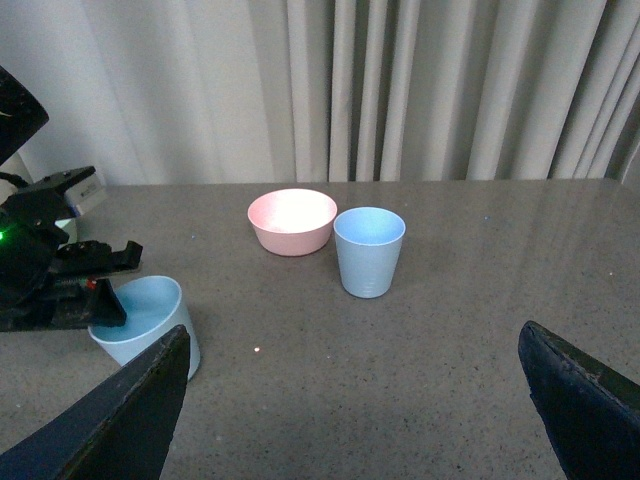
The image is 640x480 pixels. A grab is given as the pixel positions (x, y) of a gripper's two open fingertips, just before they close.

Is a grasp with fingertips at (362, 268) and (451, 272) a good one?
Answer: No

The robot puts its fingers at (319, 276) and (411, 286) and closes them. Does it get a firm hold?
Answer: No

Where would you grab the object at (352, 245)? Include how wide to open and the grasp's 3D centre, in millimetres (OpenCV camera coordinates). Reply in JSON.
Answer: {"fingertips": [[336, 266], [408, 257]], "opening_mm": 78, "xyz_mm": [55, 18, 416]}

